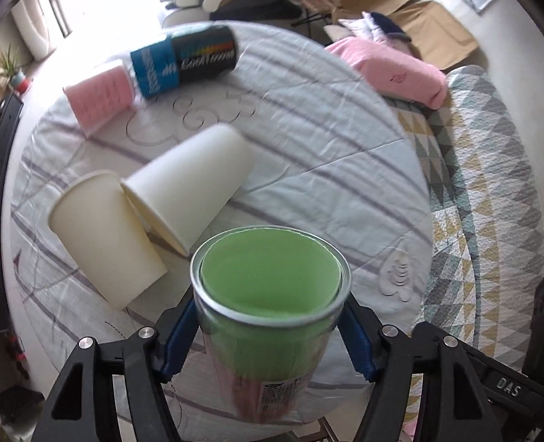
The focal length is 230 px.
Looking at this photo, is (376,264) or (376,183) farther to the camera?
(376,183)

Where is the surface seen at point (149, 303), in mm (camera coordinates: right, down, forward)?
(-103, 69, 160)

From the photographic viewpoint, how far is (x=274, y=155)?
21.3 centimetres

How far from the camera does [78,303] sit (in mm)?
140

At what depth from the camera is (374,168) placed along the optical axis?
0.238 meters

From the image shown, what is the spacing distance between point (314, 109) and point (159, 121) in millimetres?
170

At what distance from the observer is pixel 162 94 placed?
0.199m

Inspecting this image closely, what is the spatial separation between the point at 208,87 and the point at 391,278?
0.292m

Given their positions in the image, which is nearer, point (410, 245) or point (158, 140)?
point (158, 140)

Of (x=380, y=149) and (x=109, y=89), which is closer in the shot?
(x=109, y=89)

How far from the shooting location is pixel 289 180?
0.211m

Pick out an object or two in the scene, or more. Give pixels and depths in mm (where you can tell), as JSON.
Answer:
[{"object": "cup", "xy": [269, 280]}, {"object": "table", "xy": [326, 141], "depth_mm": 230}]

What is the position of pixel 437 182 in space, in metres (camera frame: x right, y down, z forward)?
(0.707, -0.170, 0.761)

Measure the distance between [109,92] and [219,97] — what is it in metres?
0.118

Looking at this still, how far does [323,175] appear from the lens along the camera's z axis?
0.220 m

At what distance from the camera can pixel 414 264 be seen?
22.7cm

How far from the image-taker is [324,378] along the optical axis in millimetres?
177

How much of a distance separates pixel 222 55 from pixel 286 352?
248 millimetres
